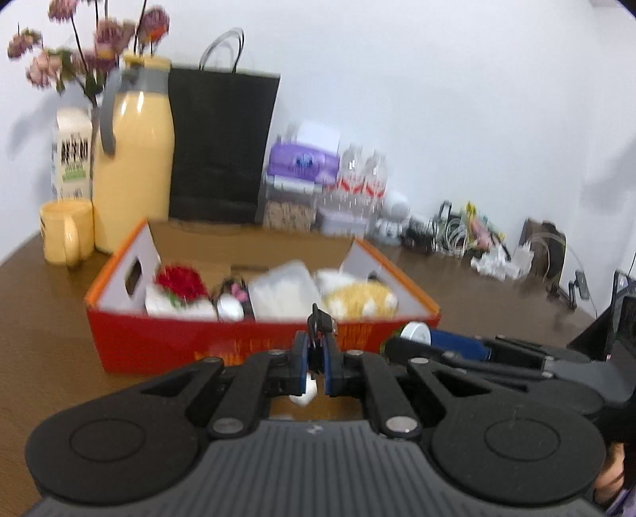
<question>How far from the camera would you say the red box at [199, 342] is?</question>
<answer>about 0.211 m</answer>
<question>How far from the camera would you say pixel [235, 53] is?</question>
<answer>about 0.521 m</answer>
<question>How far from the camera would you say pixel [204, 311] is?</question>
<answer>about 0.297 m</answer>
